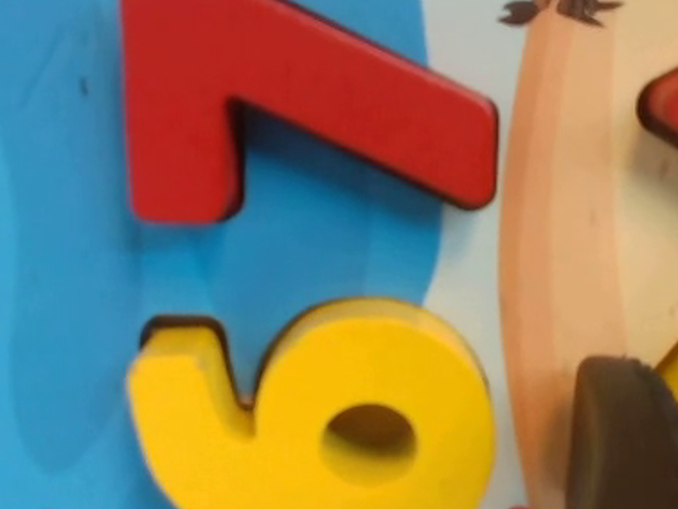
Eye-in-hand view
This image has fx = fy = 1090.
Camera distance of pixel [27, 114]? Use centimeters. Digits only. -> 12.3
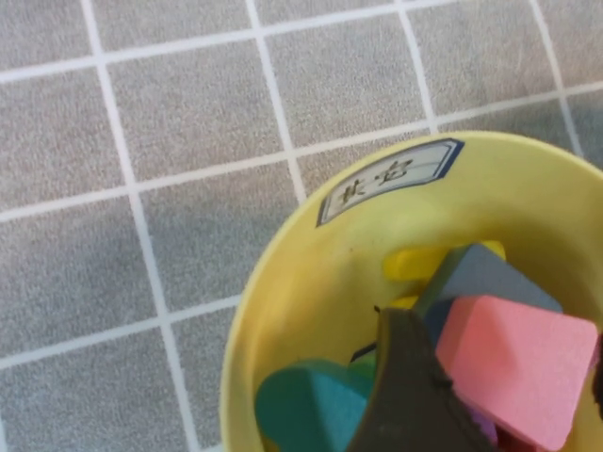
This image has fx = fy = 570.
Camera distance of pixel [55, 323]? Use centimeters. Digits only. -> 17.3
